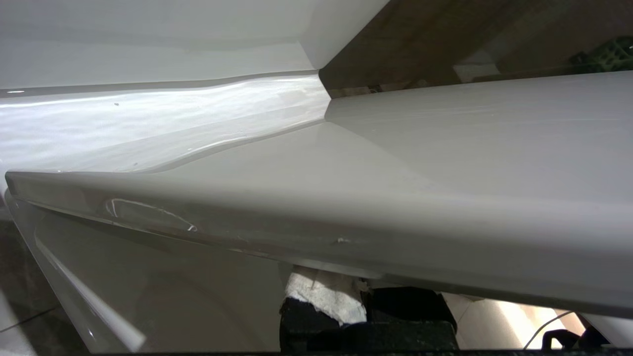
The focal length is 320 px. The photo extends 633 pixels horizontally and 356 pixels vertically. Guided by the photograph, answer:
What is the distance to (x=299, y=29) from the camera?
1.116ft

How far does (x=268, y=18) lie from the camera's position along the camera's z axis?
0.999 ft

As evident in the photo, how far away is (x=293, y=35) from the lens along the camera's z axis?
34.2cm

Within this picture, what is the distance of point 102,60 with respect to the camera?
0.743ft

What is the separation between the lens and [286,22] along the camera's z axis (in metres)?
0.320

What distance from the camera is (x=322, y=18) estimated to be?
0.359 metres
